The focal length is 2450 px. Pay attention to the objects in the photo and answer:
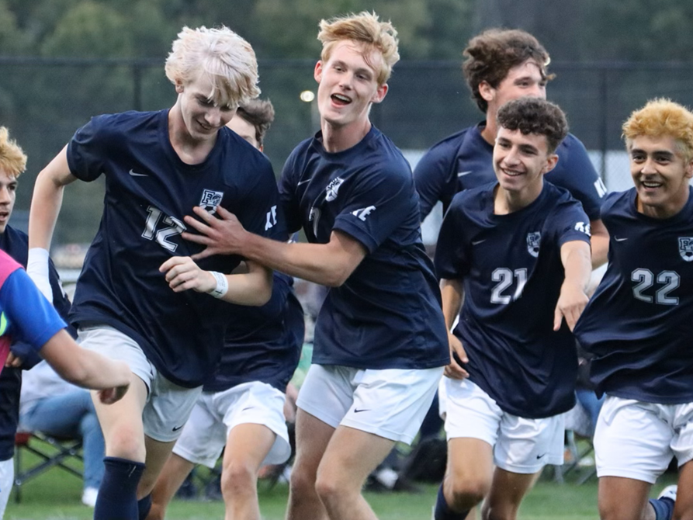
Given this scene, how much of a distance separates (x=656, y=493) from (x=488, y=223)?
21.0 feet

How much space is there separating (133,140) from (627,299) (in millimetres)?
2321

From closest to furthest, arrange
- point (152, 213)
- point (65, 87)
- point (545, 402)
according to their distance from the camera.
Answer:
point (152, 213)
point (545, 402)
point (65, 87)

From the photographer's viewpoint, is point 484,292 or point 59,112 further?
point 59,112

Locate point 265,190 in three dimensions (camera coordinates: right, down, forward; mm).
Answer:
(-309, -263, 9297)

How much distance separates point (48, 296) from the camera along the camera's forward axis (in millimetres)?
8930

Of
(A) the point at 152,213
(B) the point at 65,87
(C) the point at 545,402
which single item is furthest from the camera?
(B) the point at 65,87

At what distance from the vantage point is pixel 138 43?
58.7 m

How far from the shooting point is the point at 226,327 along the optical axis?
10789 millimetres

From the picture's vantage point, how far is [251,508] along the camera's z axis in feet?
33.3

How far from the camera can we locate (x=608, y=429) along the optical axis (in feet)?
33.1

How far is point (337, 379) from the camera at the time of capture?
1002 centimetres

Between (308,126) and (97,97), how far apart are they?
3.40m

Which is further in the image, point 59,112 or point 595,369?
point 59,112

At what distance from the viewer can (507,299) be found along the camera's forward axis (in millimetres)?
10906

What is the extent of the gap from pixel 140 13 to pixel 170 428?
50.9m

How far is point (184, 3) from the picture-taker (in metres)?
66.6

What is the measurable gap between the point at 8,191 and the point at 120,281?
135cm

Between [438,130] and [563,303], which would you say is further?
[438,130]

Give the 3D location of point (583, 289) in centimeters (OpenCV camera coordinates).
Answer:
(100, 13, 1033)

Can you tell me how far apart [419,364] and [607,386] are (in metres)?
0.93

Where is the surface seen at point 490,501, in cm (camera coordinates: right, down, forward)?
(67, 112, 1136)

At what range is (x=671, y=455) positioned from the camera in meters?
10.1
